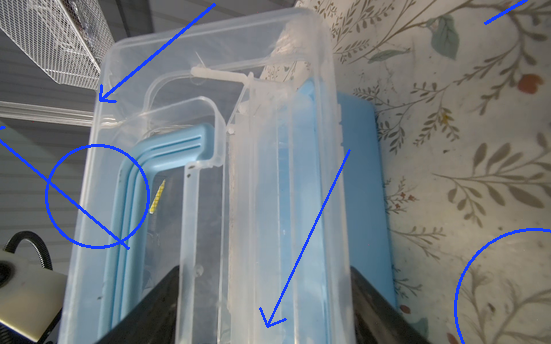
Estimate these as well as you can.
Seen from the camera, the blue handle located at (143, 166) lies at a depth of 10.8 cm.
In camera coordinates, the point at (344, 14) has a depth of 23.8 cm.
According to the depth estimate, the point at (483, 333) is 11.4 cm from the camera.
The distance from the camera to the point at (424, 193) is 14.6 cm.
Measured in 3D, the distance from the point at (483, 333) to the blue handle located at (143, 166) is 21.8 cm.
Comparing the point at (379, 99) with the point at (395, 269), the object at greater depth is the point at (379, 99).
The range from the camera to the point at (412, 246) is 15.2 cm.
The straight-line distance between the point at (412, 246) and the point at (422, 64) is 13.5 cm.
